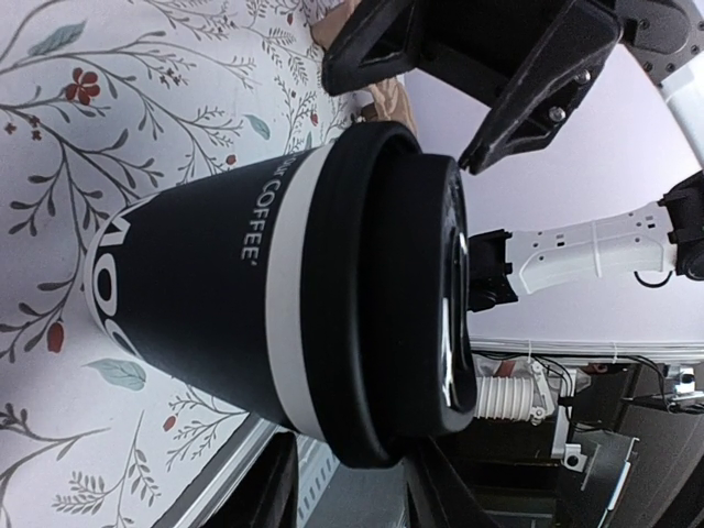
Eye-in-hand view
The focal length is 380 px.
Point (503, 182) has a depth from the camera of 59.9 cm.
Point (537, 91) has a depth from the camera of 9.3 cm.
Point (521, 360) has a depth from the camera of 67.5 cm.
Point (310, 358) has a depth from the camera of 6.2 cm.
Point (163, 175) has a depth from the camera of 14.8 cm.
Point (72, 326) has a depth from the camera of 10.7 cm.
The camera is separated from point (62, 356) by 10.3 cm.
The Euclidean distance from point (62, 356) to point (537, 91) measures 17.7 cm.
